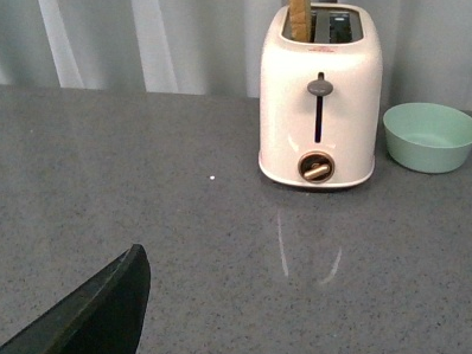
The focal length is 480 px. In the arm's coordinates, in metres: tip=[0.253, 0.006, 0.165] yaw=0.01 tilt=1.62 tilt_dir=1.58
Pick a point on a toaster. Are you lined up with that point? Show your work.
Toaster: pixel (321, 82)
Spot straight below the gripper: below the image
Gap right in the image ≈ 0.026 m
Gap up in the image ≈ 0.355 m
Image right, in the arm's axes = (cos(yaw), sin(yaw)) = (cos(0.01), sin(0.01)) = (1.000, 0.010)
Image up, in the arm's axes = (-sin(yaw), cos(yaw)) = (-0.010, 1.000)
Move = gap right × image right + gap up × image up = 0.026 × (1.000, 0.010) + 0.355 × (-0.010, 1.000) = (0.022, 0.355) m
Target = tip + move = (0.253, 0.006) + (0.022, 0.355) = (0.275, 0.361) m
Distance to move = √(0.022² + 0.355²) = 0.356 m
Lined up (within 0.02 m)? 0.356 ≥ 0.02, so no
